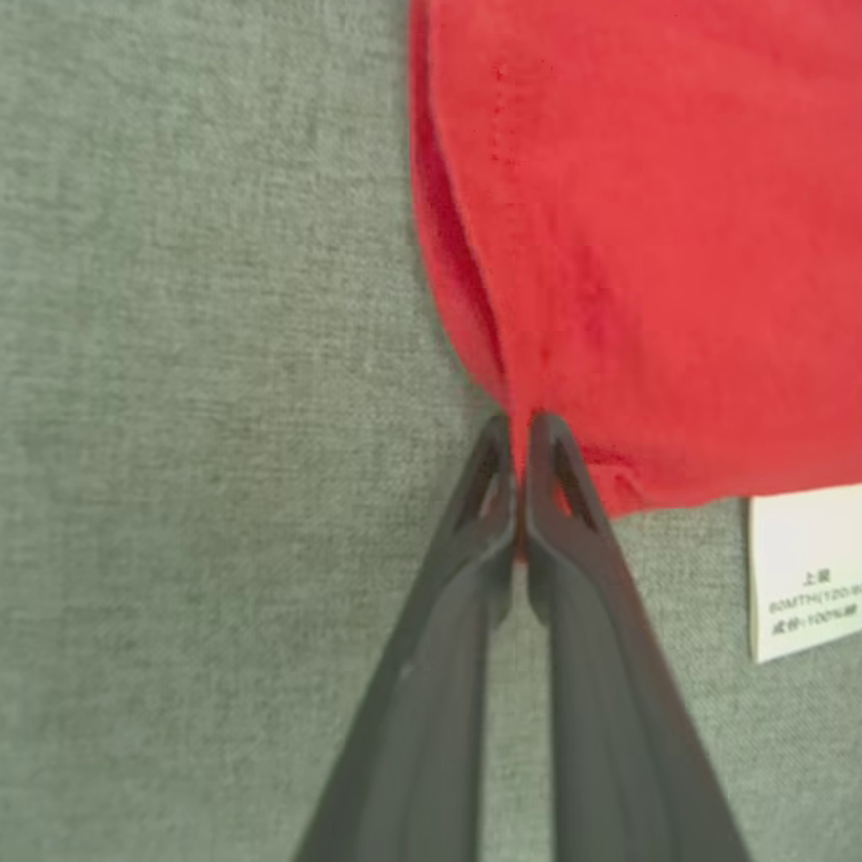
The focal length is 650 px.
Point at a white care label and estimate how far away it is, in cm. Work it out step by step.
Location: (814, 570)
Edges: (814, 492), (819, 646)
Apparent size = sqrt((819 - 814)^2 + (646 - 492)^2) = 154 px
True size: about 2.7 cm
Depth = focal length * true size / apparent size = 650 * 2.7 / 154 = 11.4 cm
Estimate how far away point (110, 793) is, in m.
0.082
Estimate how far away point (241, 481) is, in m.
0.088
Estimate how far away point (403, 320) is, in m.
0.094
